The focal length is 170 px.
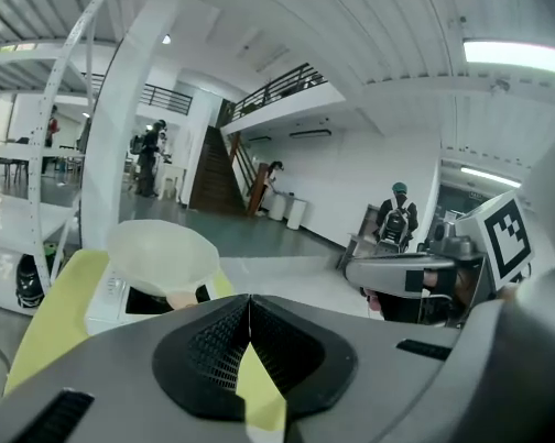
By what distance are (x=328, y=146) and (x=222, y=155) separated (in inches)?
109.45

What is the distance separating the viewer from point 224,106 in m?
5.092

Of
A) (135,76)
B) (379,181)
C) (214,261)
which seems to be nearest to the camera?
(214,261)

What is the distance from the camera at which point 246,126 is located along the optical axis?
3.836 meters

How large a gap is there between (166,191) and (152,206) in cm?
66.7

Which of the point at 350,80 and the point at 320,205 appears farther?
the point at 320,205

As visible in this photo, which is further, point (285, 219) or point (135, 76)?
point (285, 219)

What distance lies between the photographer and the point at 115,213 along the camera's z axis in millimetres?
832

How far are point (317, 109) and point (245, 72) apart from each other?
13.220ft

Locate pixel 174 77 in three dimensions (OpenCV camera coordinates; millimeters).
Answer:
(-3145, -4737, 3645)

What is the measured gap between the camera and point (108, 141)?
24.07 inches

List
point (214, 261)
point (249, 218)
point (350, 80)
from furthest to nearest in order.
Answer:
1. point (249, 218)
2. point (350, 80)
3. point (214, 261)

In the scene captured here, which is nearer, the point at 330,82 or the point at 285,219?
the point at 330,82

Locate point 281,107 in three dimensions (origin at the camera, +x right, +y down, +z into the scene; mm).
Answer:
(144, -2251, 2903)

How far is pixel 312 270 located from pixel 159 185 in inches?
130.99

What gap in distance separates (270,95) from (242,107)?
1401mm

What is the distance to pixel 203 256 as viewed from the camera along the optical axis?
48.6 cm

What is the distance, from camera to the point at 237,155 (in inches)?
167.85

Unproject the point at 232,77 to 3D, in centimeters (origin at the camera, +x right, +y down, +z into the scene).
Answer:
(-130.0, -482.1, 430.2)

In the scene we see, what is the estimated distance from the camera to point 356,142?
2987mm

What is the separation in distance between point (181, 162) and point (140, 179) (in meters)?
0.930

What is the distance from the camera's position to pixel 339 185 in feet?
10.599

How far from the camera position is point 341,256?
3051 mm
